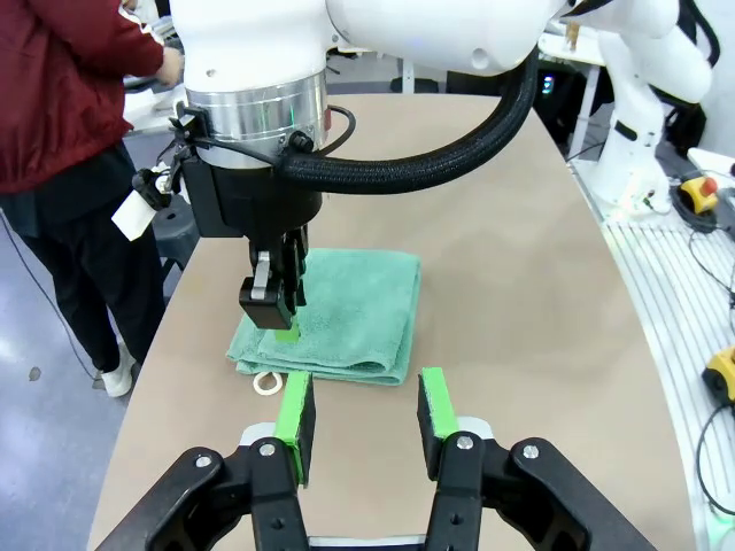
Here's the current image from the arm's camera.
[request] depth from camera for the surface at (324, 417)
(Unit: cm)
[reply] About 38.9 centimeters.
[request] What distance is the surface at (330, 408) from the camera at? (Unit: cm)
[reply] About 39.7 centimeters.
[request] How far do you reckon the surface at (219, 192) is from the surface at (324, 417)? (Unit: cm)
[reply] About 23.8 centimeters.
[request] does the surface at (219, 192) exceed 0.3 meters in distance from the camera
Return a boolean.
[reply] False
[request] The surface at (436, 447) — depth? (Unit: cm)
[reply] About 10.8 centimeters.
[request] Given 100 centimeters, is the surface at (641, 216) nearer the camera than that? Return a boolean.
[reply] True
